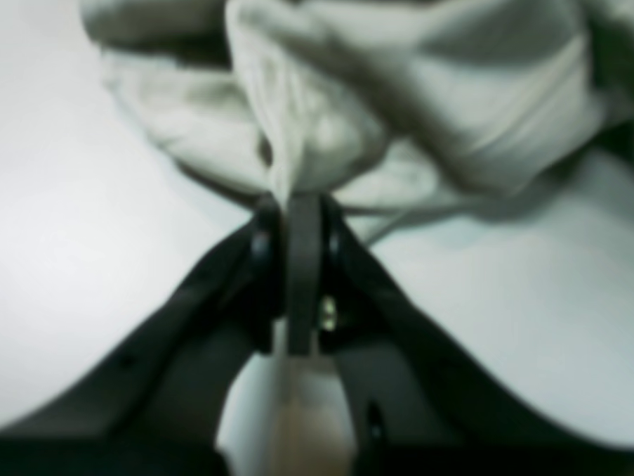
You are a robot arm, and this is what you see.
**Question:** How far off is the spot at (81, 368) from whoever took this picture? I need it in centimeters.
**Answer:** 10.9

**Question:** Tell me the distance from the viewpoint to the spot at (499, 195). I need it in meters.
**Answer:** 0.134

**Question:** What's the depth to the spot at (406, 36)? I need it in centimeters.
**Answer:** 10.3

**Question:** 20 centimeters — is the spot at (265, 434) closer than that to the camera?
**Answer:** Yes

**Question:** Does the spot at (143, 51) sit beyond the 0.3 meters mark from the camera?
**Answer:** No

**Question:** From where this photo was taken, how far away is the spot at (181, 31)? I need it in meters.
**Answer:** 0.125

